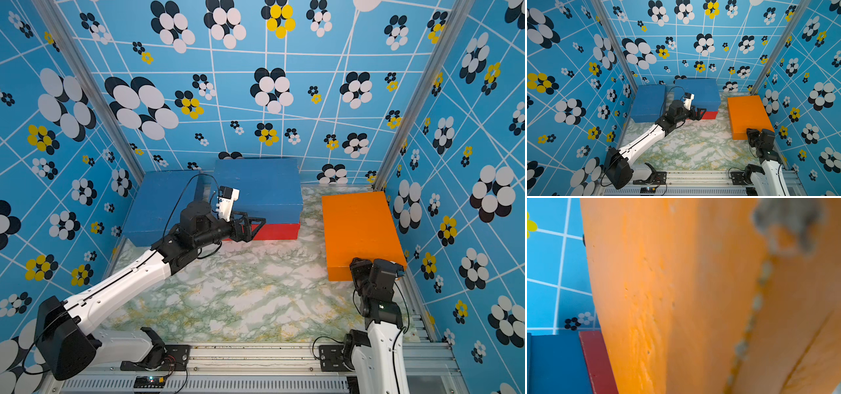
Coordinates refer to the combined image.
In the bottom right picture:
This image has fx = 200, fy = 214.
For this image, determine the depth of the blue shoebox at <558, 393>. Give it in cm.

30.2

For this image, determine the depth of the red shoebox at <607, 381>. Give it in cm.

33.5

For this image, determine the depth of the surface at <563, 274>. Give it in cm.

52.6

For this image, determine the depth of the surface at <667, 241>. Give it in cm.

7.0

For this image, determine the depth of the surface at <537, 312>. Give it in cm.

52.5

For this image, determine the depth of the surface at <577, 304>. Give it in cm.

56.2

